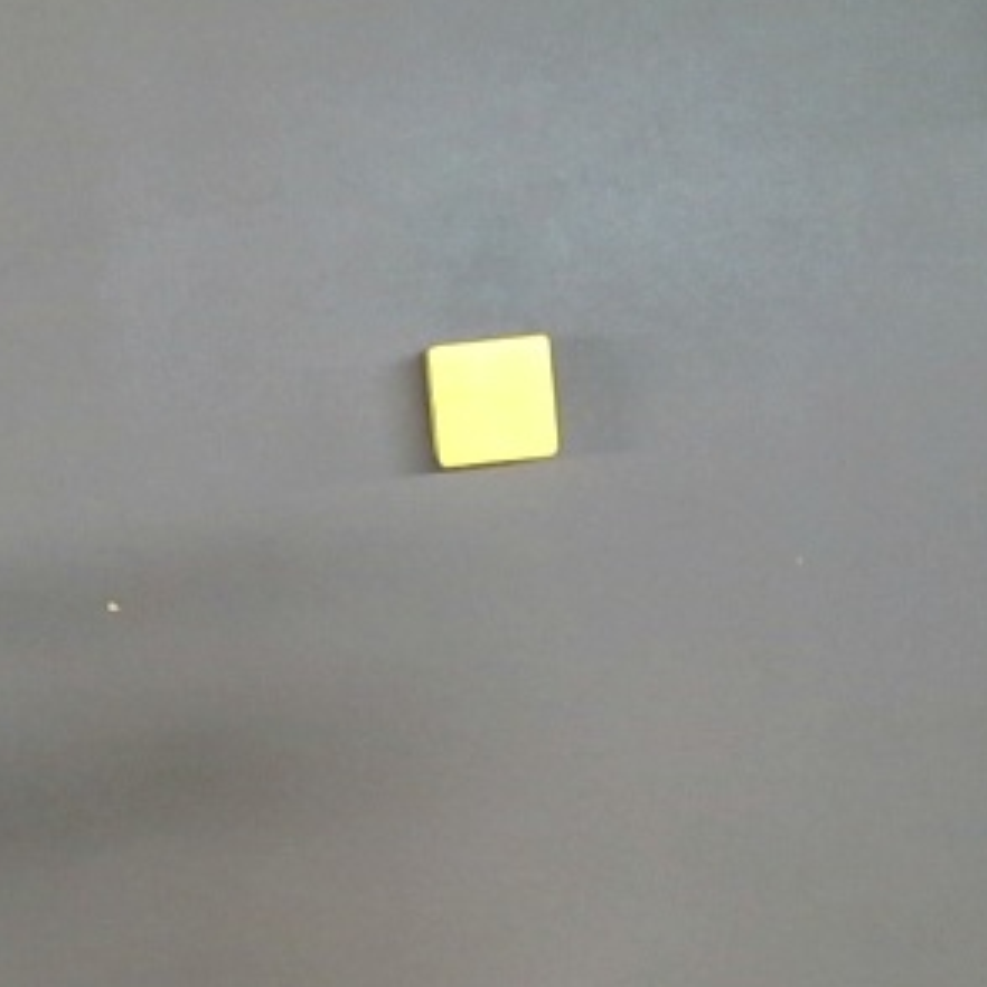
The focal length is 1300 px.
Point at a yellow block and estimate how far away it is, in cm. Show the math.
Pixel: (488, 391)
Edges: (486, 339), (499, 463)
Span in the image = √((499 − 486)² + (463 − 339)²) = 125 px
Real span ≈ 5.0 cm
Distance from the camera = focal length × real span ÷ span in the image = 1300 × 5.0 ÷ 125 = 52.0 cm
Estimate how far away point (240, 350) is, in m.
0.573
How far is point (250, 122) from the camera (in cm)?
55.7
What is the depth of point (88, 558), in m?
0.591
